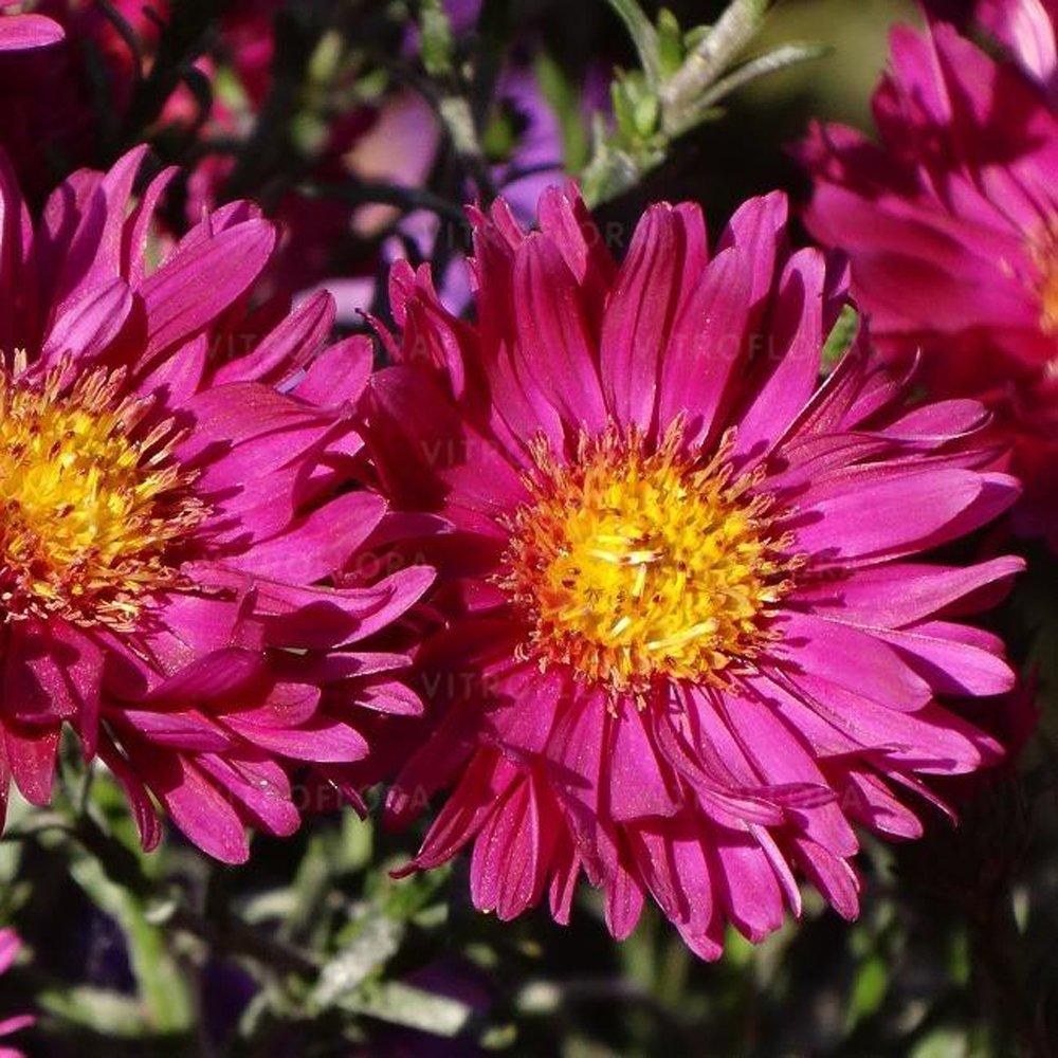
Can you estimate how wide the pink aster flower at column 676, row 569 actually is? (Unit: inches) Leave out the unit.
1.4
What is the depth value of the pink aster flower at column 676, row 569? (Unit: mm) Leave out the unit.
127
